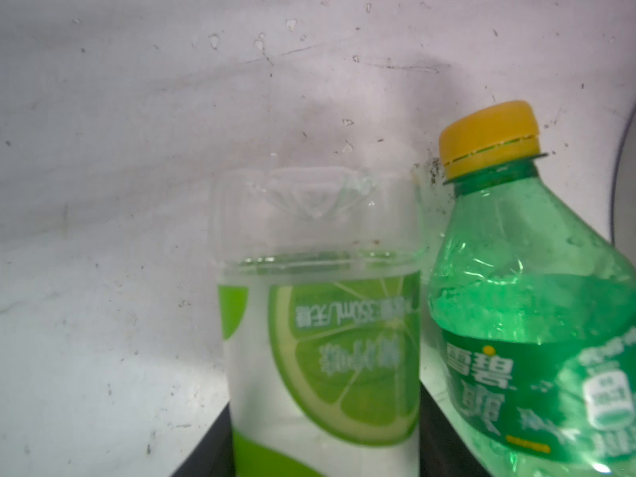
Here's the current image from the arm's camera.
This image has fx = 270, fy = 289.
Given 0.26 metres, is the surface at x=201, y=172 nearer the camera than that? (Y/N)

Y

The surface at x=525, y=435 is how far from the camera?

0.074 metres

Checking: how far is the surface at x=195, y=379 from my camera right now?

0.120 metres

Is the surface at x=571, y=422 located more distant from the camera compared to the surface at x=390, y=158? (Y/N)

N

The surface at x=143, y=262 — depth?

0.118 metres

